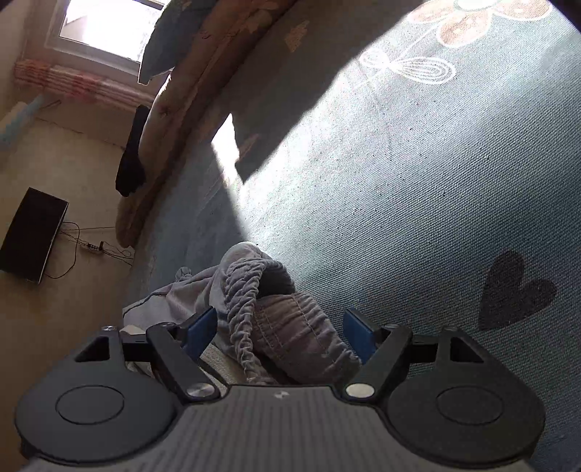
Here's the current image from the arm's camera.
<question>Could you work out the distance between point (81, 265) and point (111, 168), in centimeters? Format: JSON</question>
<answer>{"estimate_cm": 103.0}</answer>
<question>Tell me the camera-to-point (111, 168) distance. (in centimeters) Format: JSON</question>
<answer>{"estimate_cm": 216.2}</answer>
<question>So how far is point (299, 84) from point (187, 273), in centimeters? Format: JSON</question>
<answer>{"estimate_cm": 35.1}</answer>
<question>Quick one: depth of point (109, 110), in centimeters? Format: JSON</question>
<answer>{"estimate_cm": 212.0}</answer>
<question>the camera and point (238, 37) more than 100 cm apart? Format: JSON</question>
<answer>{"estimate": false}</answer>
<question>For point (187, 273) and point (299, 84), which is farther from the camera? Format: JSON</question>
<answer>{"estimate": "point (187, 273)"}</answer>
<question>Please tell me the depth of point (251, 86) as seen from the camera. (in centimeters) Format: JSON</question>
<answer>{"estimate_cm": 50.1}</answer>
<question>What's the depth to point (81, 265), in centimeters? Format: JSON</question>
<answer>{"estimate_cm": 168.3}</answer>
